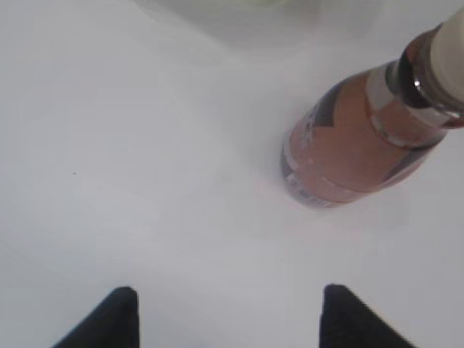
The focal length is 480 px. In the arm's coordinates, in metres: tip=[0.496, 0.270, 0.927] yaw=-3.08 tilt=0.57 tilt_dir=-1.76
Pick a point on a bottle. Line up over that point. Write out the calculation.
Bottle: pixel (370, 132)
Where the gripper would land: (182, 300)
Offset right in the picture ≈ 0.066 m
Offset up in the picture ≈ 0.070 m
Picture right, in the arm's axes = (cos(yaw), sin(yaw)) = (cos(-3.08), sin(-3.08)) = (-0.998, -0.062)
Picture up, in the arm's axes = (-sin(yaw), cos(yaw)) = (0.062, -0.998)
Move = offset right × picture right + offset up × picture up = 0.066 × (-0.998, -0.062) + 0.070 × (0.062, -0.998) = (-0.062, -0.074) m
Target = tip + move = (0.496, 0.270) + (-0.062, -0.074) = (0.434, 0.196) m
Distance to move = √((-0.062)² + (-0.074)²) = 0.097 m
Lined up already (within 0.02 m)? 0.097 ≥ 0.02, so no
